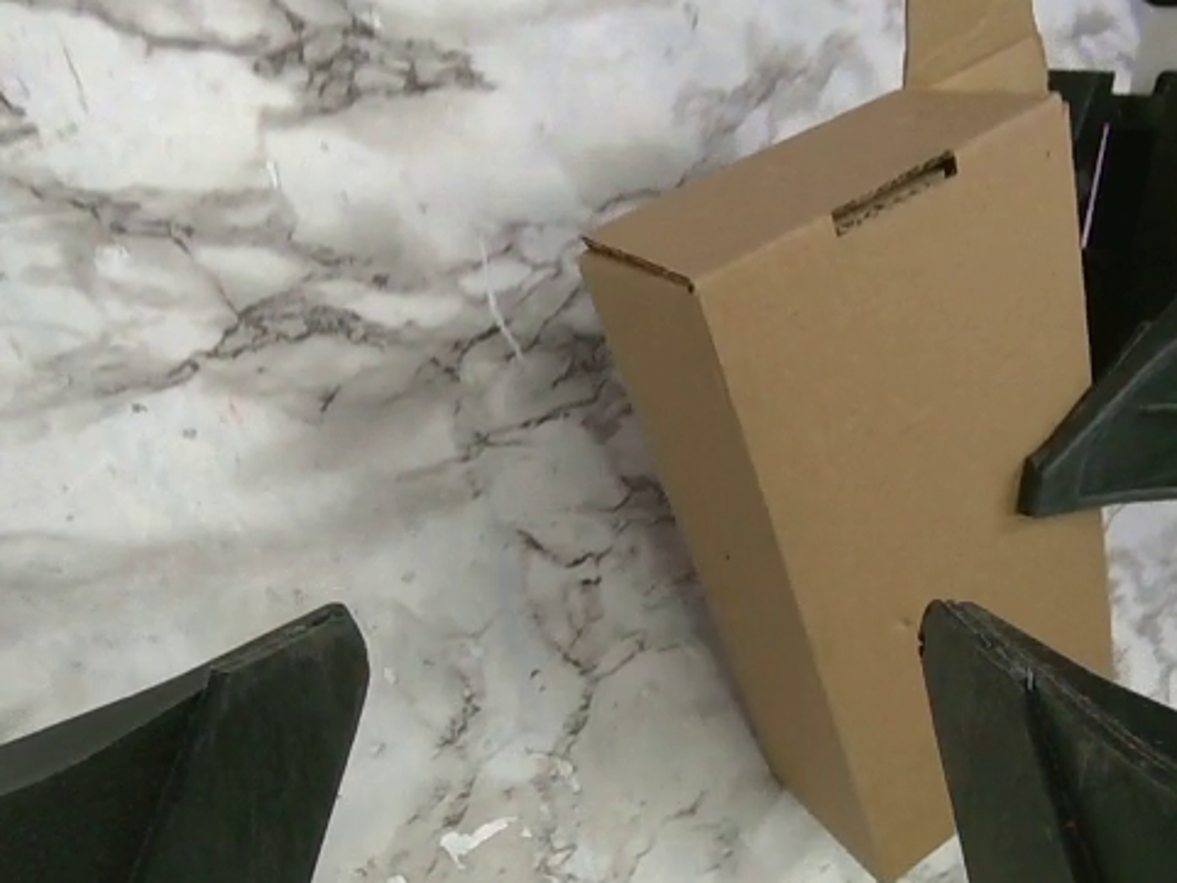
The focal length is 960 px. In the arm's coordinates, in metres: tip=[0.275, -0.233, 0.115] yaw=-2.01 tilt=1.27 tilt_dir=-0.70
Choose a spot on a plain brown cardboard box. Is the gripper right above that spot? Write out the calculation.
Plain brown cardboard box: pixel (845, 331)
Spot straight below the gripper: (377, 685)
Error right in the image: about 0.043 m
Error up in the image: about 0.061 m
Image right, in the arm's axes = (cos(yaw), sin(yaw)) = (cos(-2.01), sin(-2.01)) = (-0.425, -0.905)
Image up, in the arm's axes = (-sin(yaw), cos(yaw)) = (0.905, -0.425)
Move = error right * image right + error up * image up = 0.043 * (-0.425, -0.905) + 0.061 * (0.905, -0.425) = (0.037, -0.065) m
Goal = tip + move = (0.275, -0.233) + (0.037, -0.065) = (0.312, -0.298) m
Distance to move = sqrt(0.037^2 + (-0.065)^2) = 0.075 m
Lined up (within 0.02 m)? 0.075 >= 0.02, so no
